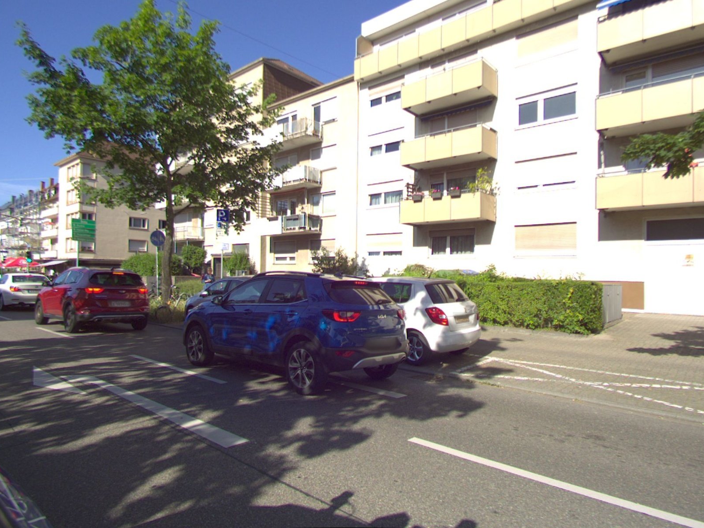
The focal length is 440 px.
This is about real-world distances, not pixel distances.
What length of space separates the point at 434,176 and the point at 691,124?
1679 cm

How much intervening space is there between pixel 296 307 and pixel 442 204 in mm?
14772

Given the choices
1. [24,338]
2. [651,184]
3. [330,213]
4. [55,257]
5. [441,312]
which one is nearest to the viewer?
[441,312]

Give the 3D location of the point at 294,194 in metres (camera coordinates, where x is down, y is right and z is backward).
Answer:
(-4.31, -3.67, -28.13)

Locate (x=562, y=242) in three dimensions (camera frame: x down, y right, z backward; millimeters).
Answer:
(-840, 8457, -17640)

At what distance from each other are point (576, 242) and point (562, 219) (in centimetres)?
102

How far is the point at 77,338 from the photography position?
1001 cm

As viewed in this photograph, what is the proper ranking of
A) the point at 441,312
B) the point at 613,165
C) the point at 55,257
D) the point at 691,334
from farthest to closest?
the point at 55,257 → the point at 613,165 → the point at 691,334 → the point at 441,312

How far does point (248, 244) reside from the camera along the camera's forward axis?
3056cm

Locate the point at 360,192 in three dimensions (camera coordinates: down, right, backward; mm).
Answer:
(-3849, 468, -24476)

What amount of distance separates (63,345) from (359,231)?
17.1 meters

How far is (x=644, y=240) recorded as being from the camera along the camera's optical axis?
15.7 m

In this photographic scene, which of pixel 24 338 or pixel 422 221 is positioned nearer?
pixel 24 338

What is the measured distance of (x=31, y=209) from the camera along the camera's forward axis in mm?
65447

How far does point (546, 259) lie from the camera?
58.9 feet

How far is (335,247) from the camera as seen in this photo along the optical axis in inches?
1010

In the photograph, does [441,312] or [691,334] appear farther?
[691,334]

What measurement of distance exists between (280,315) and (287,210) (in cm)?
2339

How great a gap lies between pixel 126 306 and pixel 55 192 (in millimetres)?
66180

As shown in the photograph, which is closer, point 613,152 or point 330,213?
point 613,152

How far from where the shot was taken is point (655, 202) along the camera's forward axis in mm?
14239

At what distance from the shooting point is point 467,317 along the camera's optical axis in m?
7.76

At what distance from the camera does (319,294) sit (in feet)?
18.3
